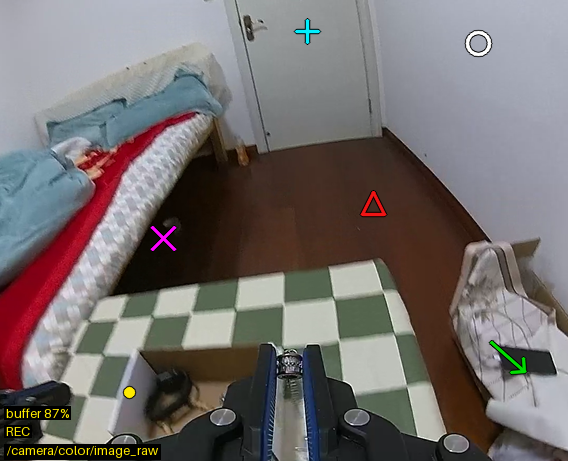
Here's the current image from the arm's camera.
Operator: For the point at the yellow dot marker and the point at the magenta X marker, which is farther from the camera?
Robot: the point at the magenta X marker
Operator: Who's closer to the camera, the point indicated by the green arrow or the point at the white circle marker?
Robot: the point indicated by the green arrow
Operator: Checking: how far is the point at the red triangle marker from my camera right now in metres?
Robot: about 1.545 m
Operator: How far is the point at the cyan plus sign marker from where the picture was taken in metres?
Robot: about 1.889 m
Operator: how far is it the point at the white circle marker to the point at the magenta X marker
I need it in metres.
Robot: about 1.656 m
